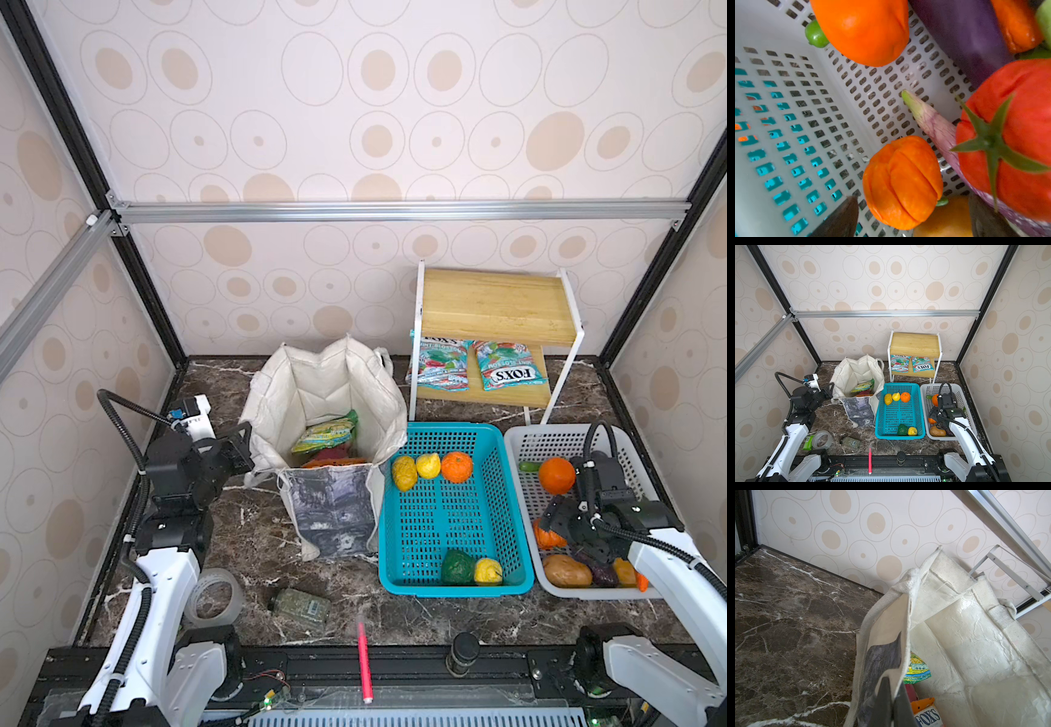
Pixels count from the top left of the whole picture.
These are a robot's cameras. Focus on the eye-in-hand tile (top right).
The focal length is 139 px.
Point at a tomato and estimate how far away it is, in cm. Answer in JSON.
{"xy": [1049, 140], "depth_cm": 5.0}
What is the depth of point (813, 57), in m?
0.161
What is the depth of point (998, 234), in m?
0.063
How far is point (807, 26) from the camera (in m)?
0.142
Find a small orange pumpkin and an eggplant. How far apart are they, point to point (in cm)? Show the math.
Small orange pumpkin: at (902, 183), depth ≈ 9.3 cm
Eggplant: at (962, 32), depth ≈ 9.9 cm
Offset across the image ≈ 10.7 cm
Depth offset = 9.9 - 9.3 = 0.6 cm
Distance = √(offset across the image² + depth offset²) = √(10.7² + 0.6²) = 10.7 cm
